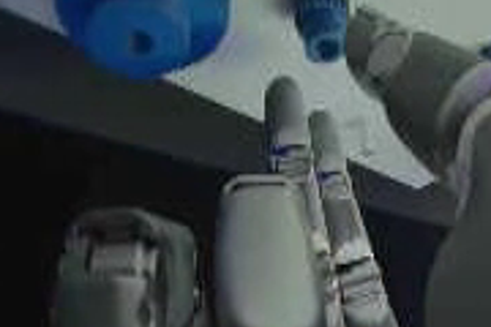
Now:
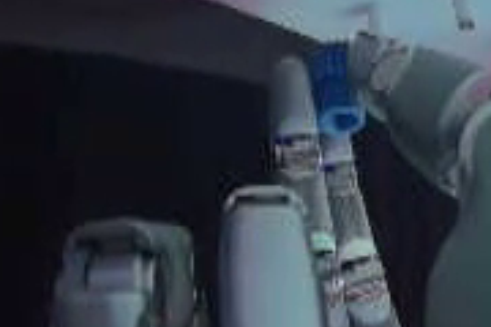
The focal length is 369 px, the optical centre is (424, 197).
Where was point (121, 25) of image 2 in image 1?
[169, 130]
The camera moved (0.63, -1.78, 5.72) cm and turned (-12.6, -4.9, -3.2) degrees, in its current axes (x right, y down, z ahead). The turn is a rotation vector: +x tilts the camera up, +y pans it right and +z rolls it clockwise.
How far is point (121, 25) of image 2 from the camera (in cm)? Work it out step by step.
Match in image 1: (169, 130)
Lens distortion: too large to triangulate
Estimated depth ≈ 12.5 cm
